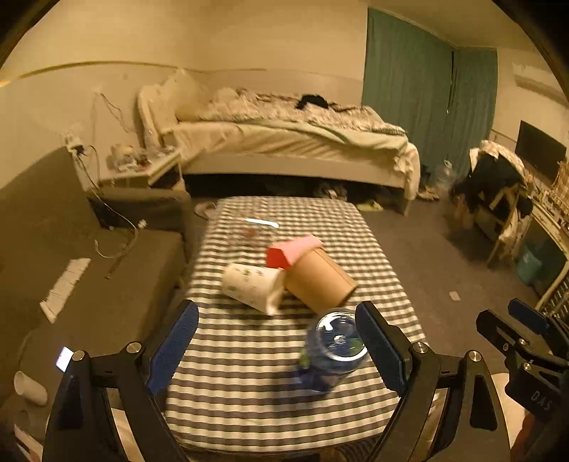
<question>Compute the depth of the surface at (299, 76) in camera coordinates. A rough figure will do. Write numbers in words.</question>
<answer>Eighty-seven inches</answer>
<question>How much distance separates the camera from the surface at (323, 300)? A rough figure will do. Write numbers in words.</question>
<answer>Eleven inches</answer>
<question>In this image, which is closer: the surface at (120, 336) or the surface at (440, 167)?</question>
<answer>The surface at (120, 336)</answer>
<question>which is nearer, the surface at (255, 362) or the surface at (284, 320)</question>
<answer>The surface at (255, 362)</answer>
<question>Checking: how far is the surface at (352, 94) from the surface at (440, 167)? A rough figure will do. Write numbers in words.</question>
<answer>Fifty-nine inches</answer>
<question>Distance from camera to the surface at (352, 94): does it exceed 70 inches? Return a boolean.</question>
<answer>True</answer>
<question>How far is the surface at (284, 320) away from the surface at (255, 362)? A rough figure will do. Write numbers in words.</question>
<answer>Three inches</answer>
